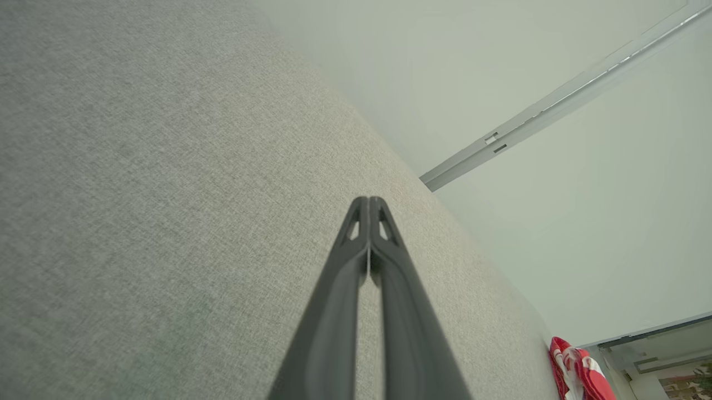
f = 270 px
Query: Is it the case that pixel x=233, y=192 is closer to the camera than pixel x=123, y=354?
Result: No.
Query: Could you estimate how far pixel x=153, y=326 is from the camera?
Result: About 4.9 in.
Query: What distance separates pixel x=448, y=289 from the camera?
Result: About 12.8 in.
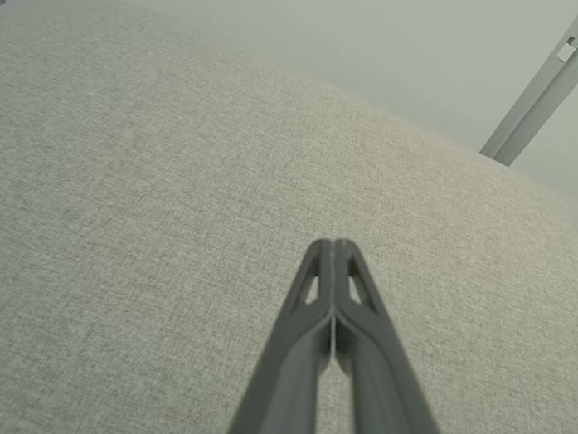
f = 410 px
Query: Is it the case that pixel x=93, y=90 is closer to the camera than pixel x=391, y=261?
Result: No.
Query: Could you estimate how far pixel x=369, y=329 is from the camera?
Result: About 2.8 in.
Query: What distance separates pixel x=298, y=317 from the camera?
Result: About 3.0 in.
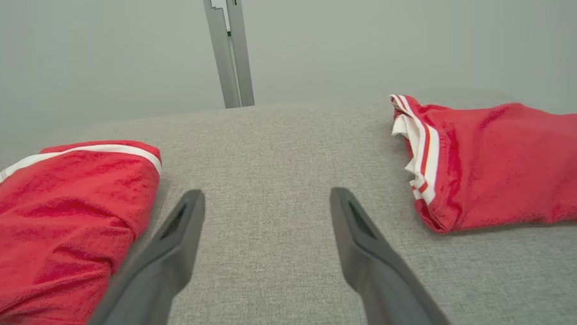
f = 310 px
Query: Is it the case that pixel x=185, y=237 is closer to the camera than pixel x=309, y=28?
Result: Yes.
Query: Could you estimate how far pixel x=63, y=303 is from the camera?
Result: About 6.8 in.
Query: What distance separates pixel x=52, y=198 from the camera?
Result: About 8.6 in.
